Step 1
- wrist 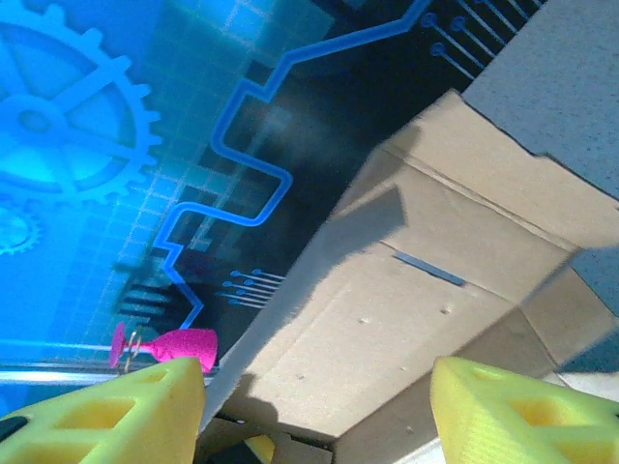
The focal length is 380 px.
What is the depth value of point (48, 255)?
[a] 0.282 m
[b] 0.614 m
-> b
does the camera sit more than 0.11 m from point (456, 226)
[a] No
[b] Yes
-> b
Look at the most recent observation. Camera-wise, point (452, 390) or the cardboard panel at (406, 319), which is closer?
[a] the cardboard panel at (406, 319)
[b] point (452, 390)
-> b
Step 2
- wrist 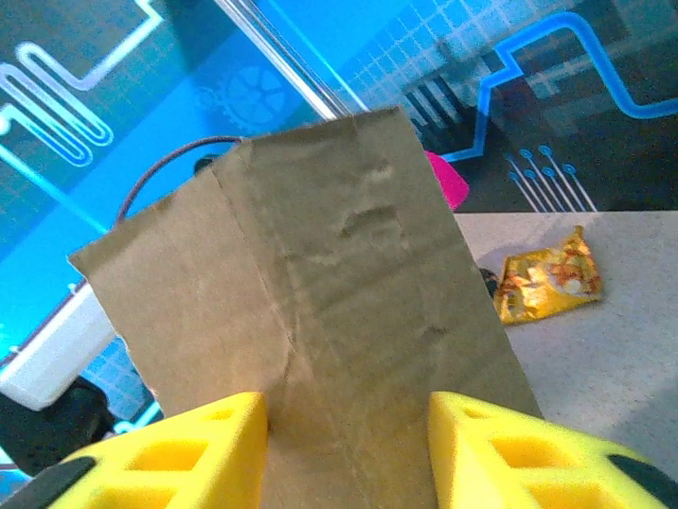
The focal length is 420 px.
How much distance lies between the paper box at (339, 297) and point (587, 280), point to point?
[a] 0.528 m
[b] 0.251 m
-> a
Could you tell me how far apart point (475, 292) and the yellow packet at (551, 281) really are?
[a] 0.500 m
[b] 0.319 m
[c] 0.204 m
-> a
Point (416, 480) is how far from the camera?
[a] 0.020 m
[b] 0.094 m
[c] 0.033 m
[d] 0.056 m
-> b
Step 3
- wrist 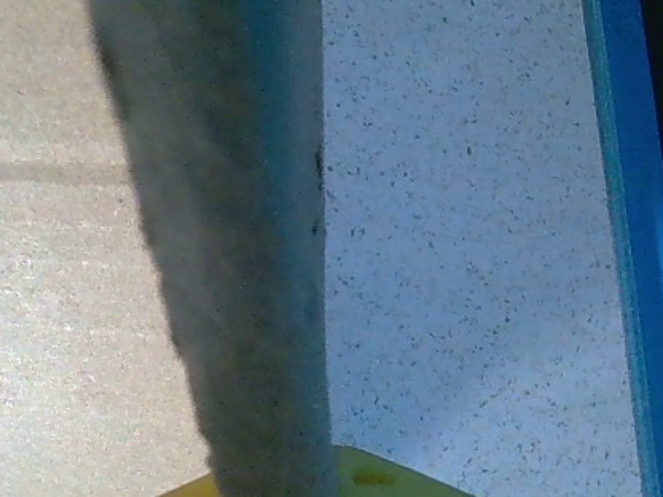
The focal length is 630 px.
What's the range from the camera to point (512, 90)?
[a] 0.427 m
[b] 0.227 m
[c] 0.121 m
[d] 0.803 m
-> a
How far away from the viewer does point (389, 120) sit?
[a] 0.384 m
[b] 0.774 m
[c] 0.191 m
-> a
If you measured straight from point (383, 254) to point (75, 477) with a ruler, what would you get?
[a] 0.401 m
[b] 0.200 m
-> b
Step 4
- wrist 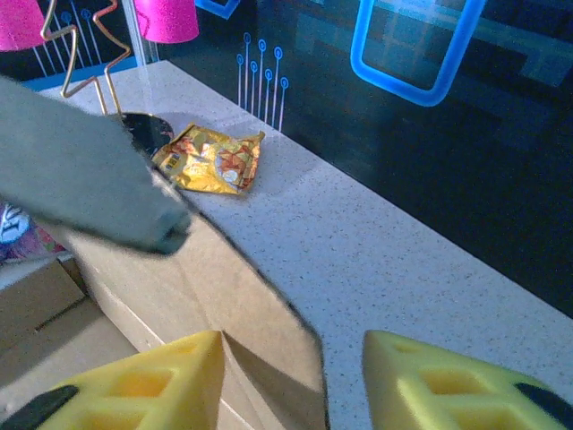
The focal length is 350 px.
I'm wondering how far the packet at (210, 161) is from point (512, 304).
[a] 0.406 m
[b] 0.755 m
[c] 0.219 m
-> a
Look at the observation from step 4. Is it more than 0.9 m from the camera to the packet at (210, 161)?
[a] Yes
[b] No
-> b
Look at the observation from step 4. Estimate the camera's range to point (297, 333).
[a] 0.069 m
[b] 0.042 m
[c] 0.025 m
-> a
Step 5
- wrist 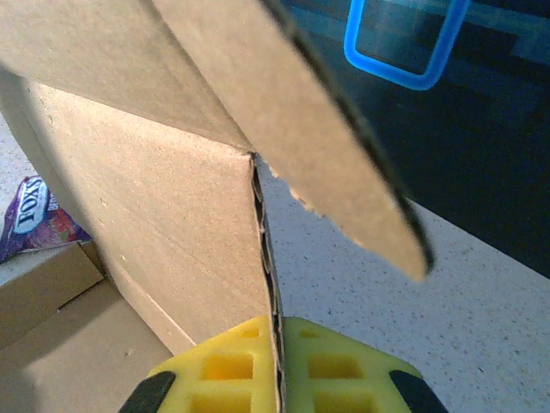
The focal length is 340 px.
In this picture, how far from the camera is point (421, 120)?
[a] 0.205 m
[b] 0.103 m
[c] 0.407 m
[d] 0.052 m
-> c
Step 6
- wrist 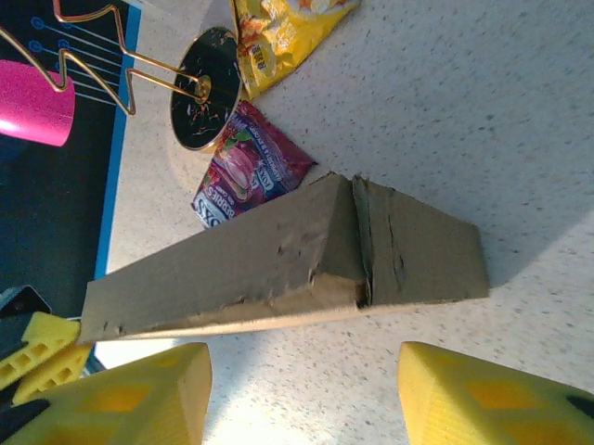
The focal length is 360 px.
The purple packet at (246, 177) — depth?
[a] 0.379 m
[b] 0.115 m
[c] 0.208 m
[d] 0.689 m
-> a
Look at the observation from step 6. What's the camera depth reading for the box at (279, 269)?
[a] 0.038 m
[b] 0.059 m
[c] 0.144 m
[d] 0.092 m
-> c
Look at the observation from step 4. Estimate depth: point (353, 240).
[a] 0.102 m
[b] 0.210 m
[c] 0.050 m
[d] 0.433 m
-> d
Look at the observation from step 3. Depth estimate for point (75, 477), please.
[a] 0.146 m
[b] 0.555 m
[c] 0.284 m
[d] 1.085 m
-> c
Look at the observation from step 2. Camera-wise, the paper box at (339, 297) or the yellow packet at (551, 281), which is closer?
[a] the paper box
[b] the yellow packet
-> a
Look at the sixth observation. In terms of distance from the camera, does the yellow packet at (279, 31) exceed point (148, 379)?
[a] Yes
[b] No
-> a
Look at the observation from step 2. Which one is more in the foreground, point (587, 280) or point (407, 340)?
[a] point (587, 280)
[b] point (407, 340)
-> b
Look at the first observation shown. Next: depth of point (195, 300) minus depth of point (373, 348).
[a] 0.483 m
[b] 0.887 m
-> a
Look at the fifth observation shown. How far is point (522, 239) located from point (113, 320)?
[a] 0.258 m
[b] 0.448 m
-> b
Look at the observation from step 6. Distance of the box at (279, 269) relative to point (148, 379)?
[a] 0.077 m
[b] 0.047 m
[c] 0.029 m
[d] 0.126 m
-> a
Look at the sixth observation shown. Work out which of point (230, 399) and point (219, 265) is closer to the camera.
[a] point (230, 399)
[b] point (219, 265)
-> b
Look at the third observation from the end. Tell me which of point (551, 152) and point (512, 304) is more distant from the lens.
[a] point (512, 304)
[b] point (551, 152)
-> a
